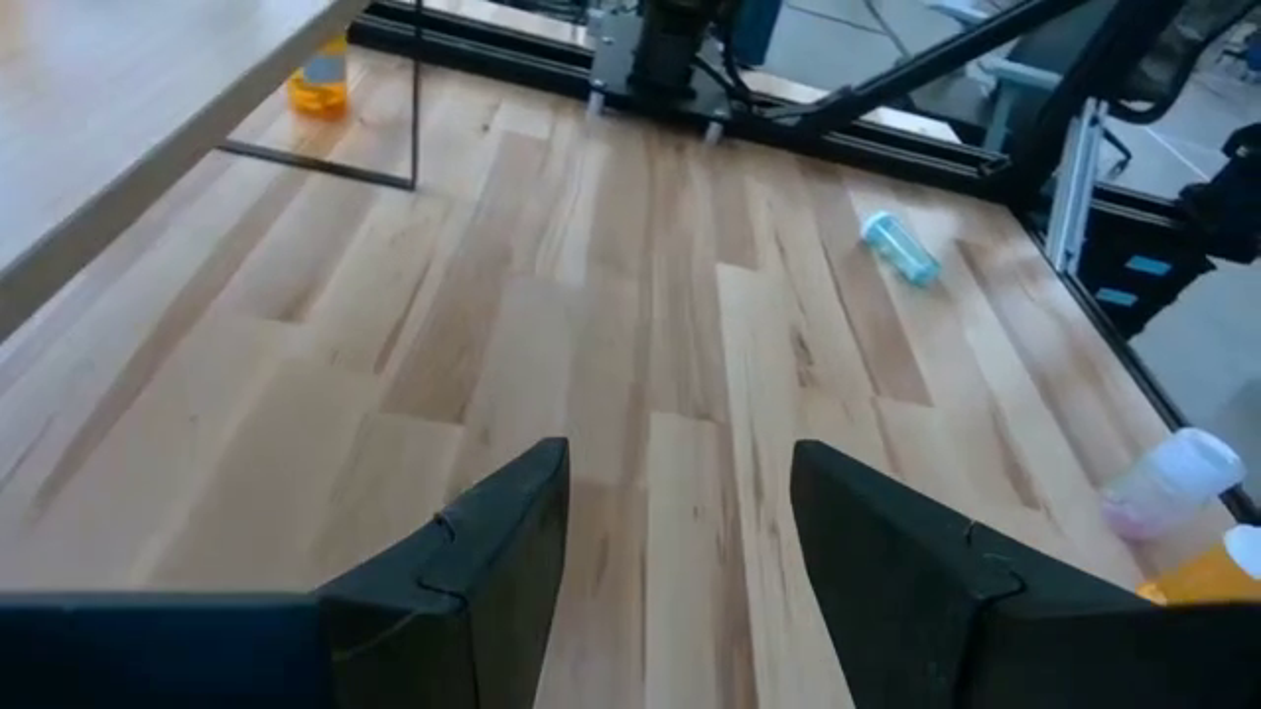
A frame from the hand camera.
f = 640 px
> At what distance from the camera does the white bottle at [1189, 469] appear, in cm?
31.2 cm.
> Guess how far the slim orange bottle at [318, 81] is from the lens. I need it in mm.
431 mm.
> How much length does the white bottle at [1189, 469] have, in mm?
67 mm.
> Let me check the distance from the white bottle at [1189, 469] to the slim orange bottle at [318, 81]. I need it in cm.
56.0 cm.
